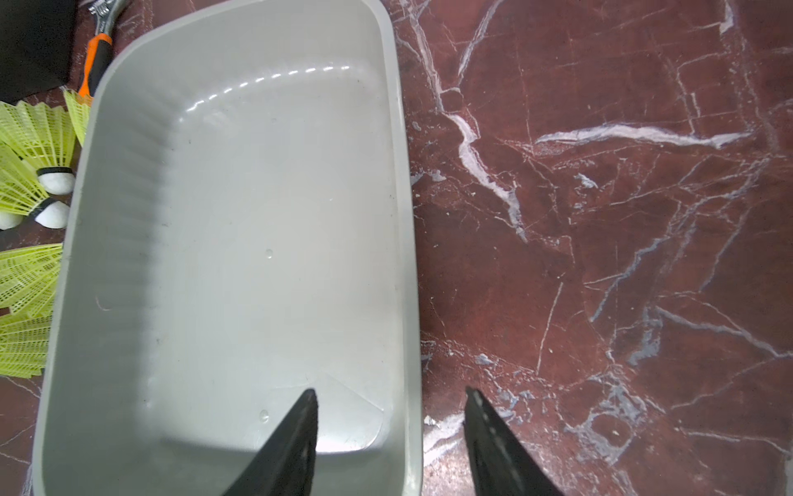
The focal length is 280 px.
the neon yellow-green shuttlecock at (78, 104) vert. offset from the gripper axis, wrist cam: up by 8.0 centimetres
fingertip plane to the neon yellow-green shuttlecock at (78, 104): 26.3 centimetres
sideways alignment to the neon yellow-green shuttlecock at (78, 104): left by 33.6 centimetres
